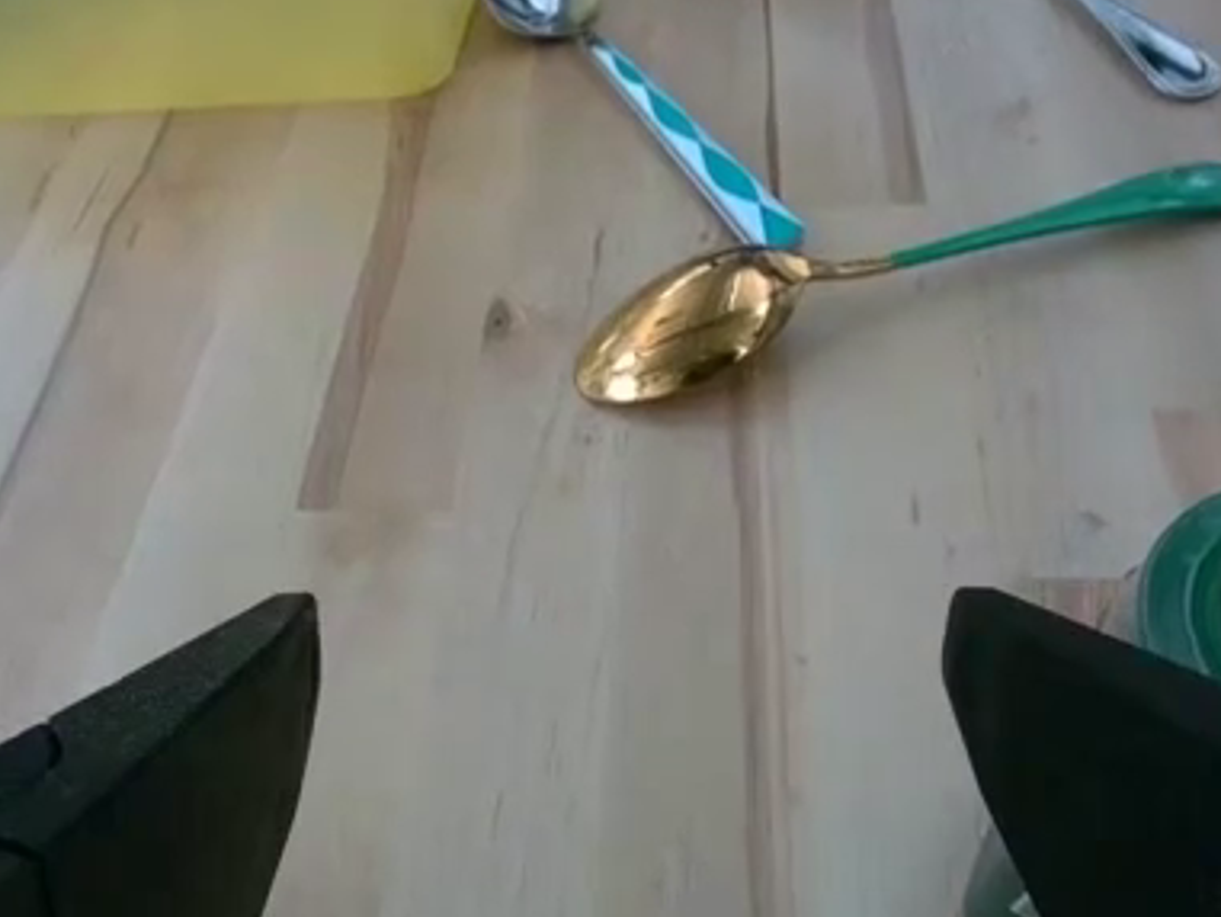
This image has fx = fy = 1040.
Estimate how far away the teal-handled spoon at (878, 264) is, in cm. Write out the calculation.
True size ~ 18.4 cm
Edges: (579, 360), (1196, 163)
Size in the image = sqrt((1196 - 579)**2 + (360 - 163)**2) = 648 px
Distance from the camera = focal length * true size / size in the image = 1040 * 18.4 / 648 = 29.5 cm
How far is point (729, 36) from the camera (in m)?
0.376
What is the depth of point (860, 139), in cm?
33.4
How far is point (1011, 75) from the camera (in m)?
0.341
